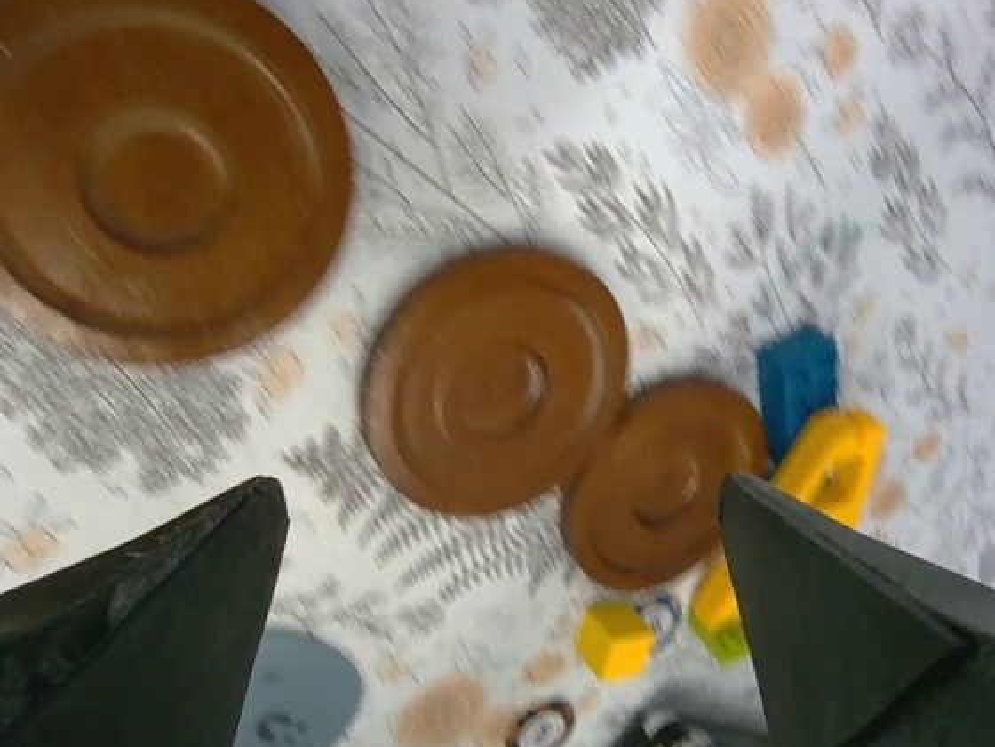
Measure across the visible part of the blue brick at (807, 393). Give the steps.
Physical span ≈ 3.5 cm
Edge pixels: (762, 397), (836, 392)
Span in pixels = sqrt((836 - 762)^2 + (397 - 392)^2) = 74 px
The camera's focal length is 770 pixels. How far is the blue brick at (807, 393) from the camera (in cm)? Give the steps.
Depth = focal length * physical span / span in pixels = 770 * 3.5 / 74 = 36.4 cm
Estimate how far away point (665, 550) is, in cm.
37.1
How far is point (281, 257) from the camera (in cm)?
23.5
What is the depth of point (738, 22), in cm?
28.2
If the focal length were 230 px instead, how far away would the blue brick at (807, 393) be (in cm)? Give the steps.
Depth = focal length * physical span / span in pixels = 230 * 3.5 / 74 = 10.9 cm
